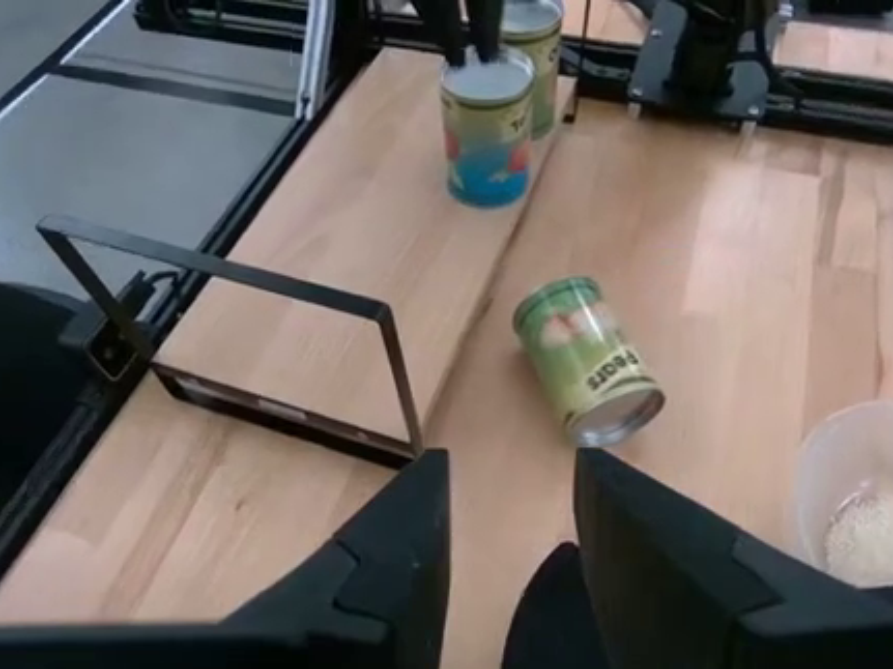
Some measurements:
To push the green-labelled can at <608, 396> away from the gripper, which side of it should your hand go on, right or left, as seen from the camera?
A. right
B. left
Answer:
B.
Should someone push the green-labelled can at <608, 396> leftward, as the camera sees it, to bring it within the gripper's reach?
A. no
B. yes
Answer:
B.
